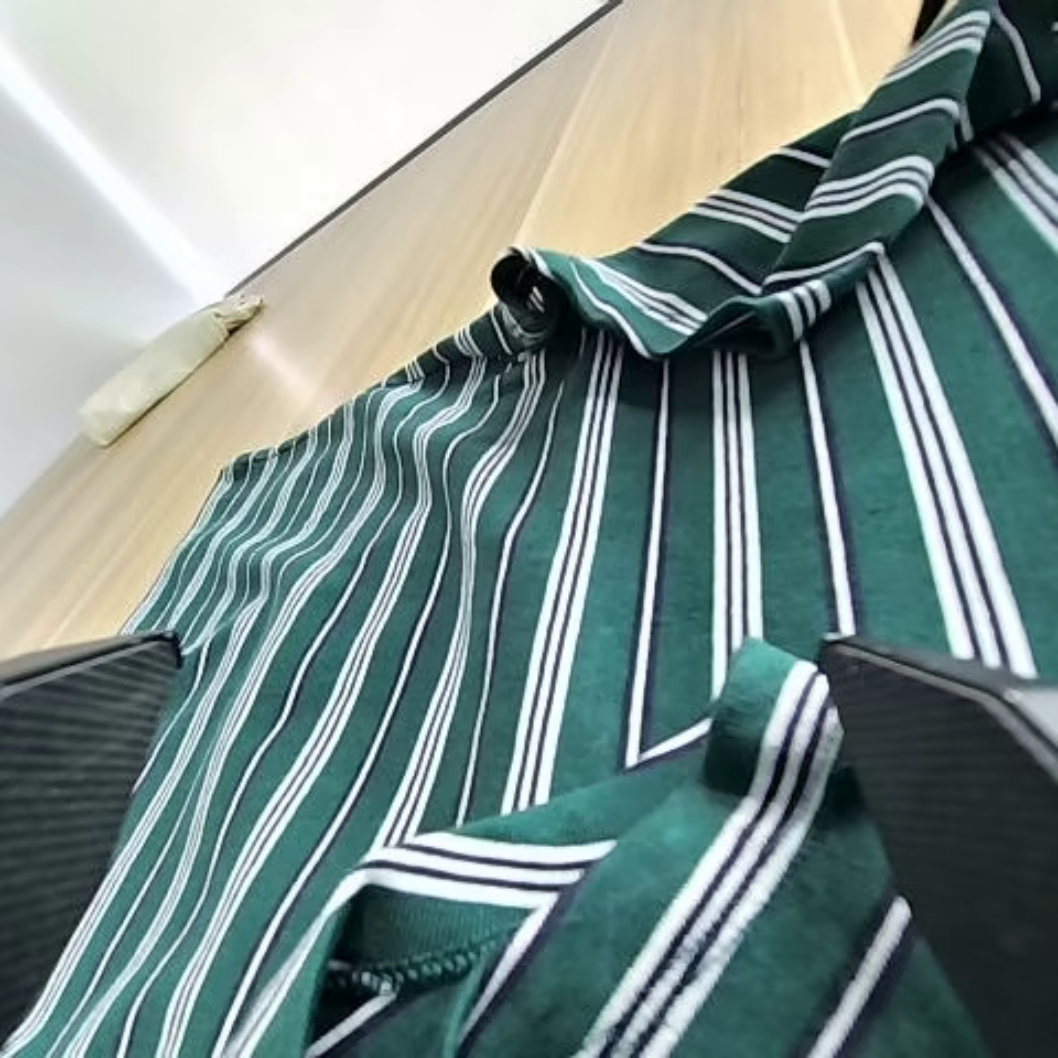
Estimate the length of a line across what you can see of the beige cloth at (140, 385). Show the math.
Real span ≈ 21.6 cm
Edge pixels: (86, 435), (241, 294)
Apparent span = √((241 − 86)² + (435 − 294)²) = 210 px
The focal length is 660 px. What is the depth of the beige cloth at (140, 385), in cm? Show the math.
Distance from the camera = focal length × real span / apparent span = 660 × 21.6 / 210 = 67.9 cm
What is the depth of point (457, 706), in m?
0.170
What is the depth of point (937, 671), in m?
0.068
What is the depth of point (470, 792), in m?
0.150
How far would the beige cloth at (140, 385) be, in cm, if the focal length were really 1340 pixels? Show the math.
Distance from the camera = focal length × real span / apparent span = 1340 × 21.6 / 210 = 137.8 cm
